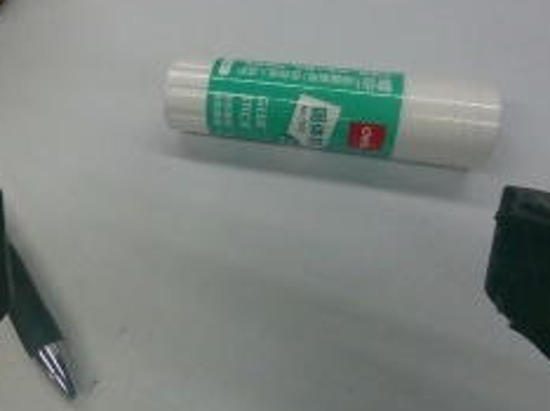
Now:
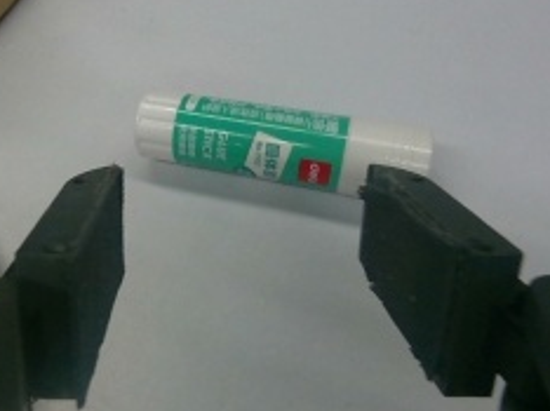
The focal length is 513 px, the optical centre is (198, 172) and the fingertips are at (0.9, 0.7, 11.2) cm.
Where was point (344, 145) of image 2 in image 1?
[400, 106]
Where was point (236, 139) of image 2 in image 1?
[277, 105]
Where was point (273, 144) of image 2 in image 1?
[319, 108]
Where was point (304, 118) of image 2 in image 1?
[352, 77]
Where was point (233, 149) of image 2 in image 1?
[275, 115]
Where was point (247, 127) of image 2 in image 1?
[289, 91]
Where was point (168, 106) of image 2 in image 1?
[199, 73]
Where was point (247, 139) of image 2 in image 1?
[290, 104]
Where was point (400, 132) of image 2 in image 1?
[463, 88]
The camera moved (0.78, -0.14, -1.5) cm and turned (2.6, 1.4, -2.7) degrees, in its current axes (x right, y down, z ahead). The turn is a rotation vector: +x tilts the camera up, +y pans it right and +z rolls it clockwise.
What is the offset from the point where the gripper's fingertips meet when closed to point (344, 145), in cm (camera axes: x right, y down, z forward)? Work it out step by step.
Match in image 1: (400, 106)
Lens distortion: small
Without the rotation = (400, 106) rotated by (-2.6, -1.4, 2.7) degrees = (387, 139)
Shift in x = 387 − 344 = 43 px
Pixels from centre = 387 − 198 = 189 px
Depth = (focal length × move right − pixels from centre × move ahead) / shift = (513 × 0.78 − 189 × (-1.5)) / 43 = (400.14 − (-283.5)) / 43 = 683.64 / 43 = 15.9 cm
Right of the camera = (x − centre x) × depth / focal length = (344 − 198) × 15.9 / 513 = 4.5 cm
Down from the camera = (y − centre y) × depth / focal length = (145 − 172) × 15.9 / 513 = -0.8 cm
Offset = (right, down, depth) − fingertips = (4.5, -0.8, 15.9) − (0.9, 0.7, 11.2) = (3.6, -1.5, 4.7) cm
Between the fingers? no
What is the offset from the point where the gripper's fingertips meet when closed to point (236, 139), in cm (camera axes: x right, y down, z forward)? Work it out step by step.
Match in image 1: (277, 105)
Lens distortion: small
Without the rotation = (277, 105) rotated by (-2.6, -1.4, 2.7) degrees = (266, 132)
Shift in x = 266 − 236 = 30 px
Pixels from centre = 266 − 198 = 68 px
Depth = (focal length × move right − pixels from centre × move ahead) / shift = (513 × 0.78 − 68 × (-1.5)) / 30 = (400.14 − (-102)) / 30 = 502.14 / 30 = 16.7 cm
Right of the camera = (x − centre x) × depth / focal length = (236 − 198) × 16.7 / 513 = 1.2 cm
Down from the camera = (y − centre y) × depth / focal length = (139 − 172) × 16.7 / 513 = -1.1 cm
Offset = (right, down, depth) − fingertips = (1.2, -1.1, 16.7) − (0.9, 0.7, 11.2) = (0.3, -1.8, 5.5) cm
Between the fingers? no
